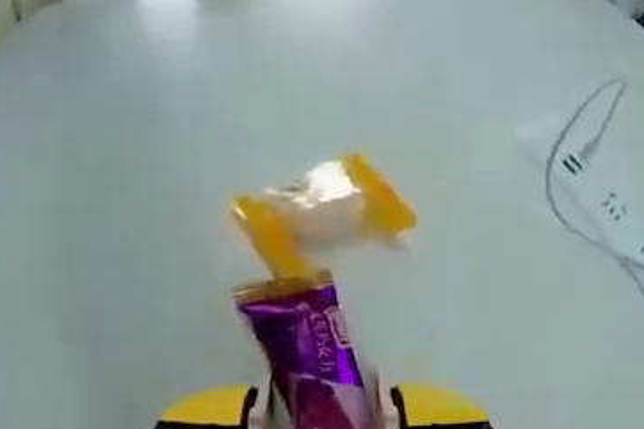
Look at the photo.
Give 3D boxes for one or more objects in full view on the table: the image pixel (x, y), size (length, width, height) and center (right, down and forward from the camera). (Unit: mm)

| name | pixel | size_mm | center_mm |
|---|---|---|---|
| yellow snack package | [344, 200] | [72, 44, 24] | [-1, 1, 171] |

